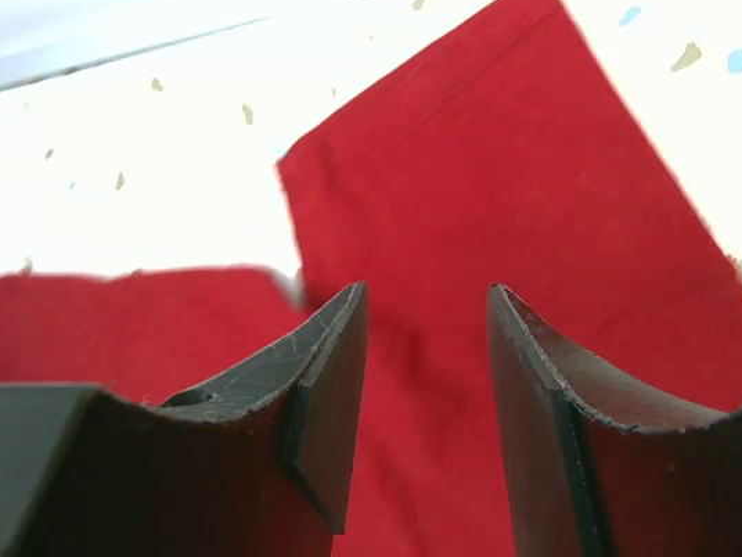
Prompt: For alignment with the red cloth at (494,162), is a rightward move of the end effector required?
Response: yes

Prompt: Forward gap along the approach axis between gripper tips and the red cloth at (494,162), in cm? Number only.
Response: 12.3

